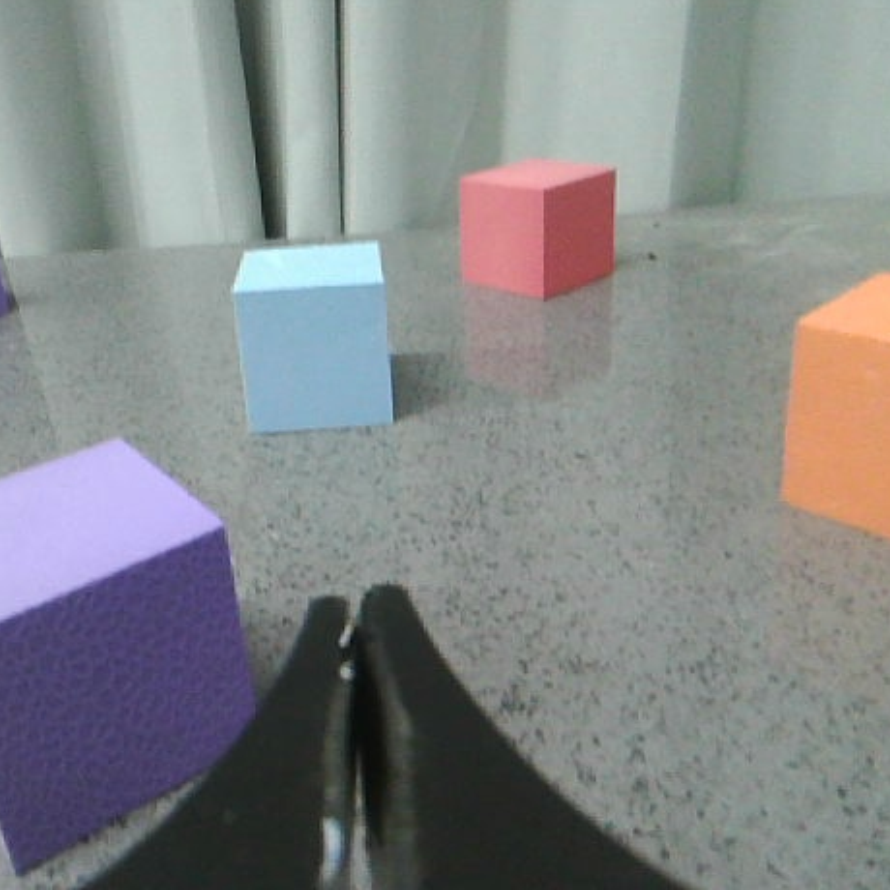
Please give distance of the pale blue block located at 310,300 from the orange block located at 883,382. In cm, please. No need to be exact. Around 20 cm, point to point.
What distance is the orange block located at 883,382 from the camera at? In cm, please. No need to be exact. About 27 cm from the camera.
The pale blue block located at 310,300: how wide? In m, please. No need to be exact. Maybe 0.06 m.
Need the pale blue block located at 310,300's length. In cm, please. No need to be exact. I'd guess 8 cm.
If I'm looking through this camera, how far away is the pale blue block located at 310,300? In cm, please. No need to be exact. About 37 cm.
